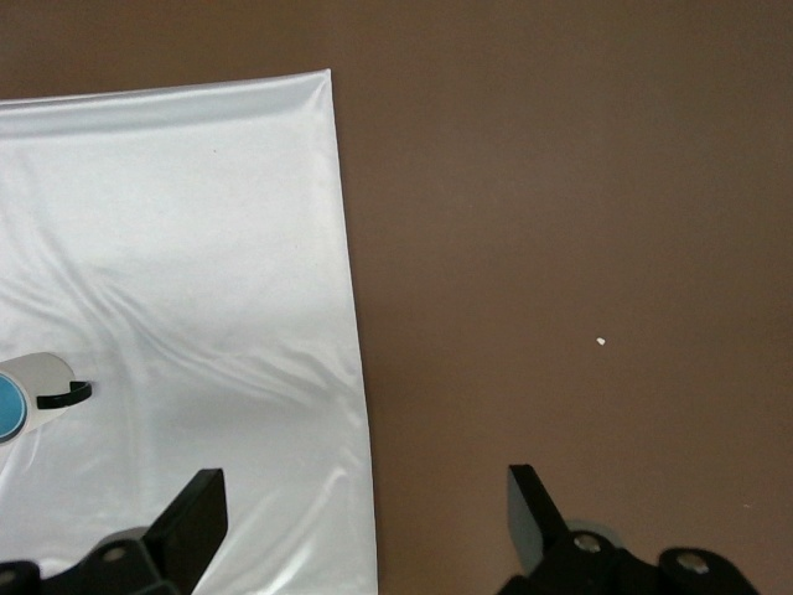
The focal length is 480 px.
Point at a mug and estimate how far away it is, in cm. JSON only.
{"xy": [39, 371], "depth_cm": 55.6}
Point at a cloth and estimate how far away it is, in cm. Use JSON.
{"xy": [187, 248], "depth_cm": 59.0}
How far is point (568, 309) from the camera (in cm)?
59.3
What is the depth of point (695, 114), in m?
0.563
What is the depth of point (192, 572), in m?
0.126
